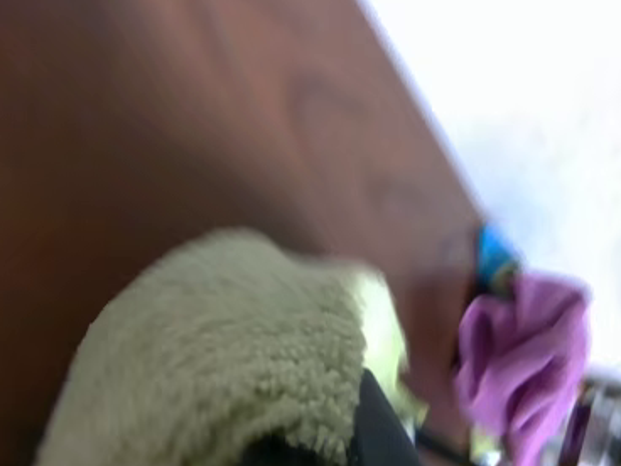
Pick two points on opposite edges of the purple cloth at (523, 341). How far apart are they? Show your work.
Physical size ≈ 16.1 cm
Edge pixels: (492, 435), (545, 276)
Size in pixels = √((545 - 492)² + (435 - 276)²) = 168 px
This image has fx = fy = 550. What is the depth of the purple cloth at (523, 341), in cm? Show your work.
Distance from the camera = focal length · physical size / size in pixels = 550 · 16.1 / 168 = 52.7 cm
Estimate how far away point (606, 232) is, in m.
0.639
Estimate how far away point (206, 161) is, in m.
0.233
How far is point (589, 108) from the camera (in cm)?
46.2
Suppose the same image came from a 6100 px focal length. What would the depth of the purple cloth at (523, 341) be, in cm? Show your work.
Distance from the camera = focal length · physical size / size in pixels = 6100 · 16.1 / 168 = 584.6 cm
